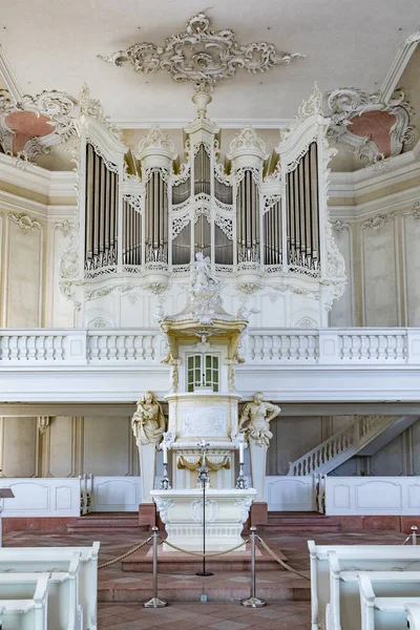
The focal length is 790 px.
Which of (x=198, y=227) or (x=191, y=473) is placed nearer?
(x=191, y=473)

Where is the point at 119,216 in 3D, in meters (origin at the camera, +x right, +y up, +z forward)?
(-1.72, 1.86, 14.88)

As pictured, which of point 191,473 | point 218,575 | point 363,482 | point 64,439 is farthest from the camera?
point 64,439

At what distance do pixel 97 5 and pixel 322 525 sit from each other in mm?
9537

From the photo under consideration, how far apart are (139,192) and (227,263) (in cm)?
220

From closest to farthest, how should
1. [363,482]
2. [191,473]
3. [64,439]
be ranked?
[191,473] → [363,482] → [64,439]

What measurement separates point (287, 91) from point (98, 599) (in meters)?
11.6

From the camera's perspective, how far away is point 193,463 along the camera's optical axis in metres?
10.8

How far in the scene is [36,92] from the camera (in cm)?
1636

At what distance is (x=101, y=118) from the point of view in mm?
15359

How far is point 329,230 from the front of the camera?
14812 millimetres

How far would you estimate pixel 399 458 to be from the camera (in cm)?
1678

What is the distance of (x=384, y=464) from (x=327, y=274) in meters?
4.95

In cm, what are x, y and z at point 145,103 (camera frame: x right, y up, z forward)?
(-138, 452, 1681)

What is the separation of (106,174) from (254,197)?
288cm

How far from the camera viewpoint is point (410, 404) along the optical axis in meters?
14.3

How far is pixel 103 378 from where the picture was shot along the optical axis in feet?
42.3

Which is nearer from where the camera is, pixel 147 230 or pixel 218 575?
pixel 218 575

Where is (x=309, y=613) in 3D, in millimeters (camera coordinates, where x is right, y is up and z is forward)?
(962, -2896, 7629)

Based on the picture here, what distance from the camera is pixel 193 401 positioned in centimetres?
1096

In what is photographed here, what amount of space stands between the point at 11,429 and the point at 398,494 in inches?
324

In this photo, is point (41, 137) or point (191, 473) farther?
point (41, 137)

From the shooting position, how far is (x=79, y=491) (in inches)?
520
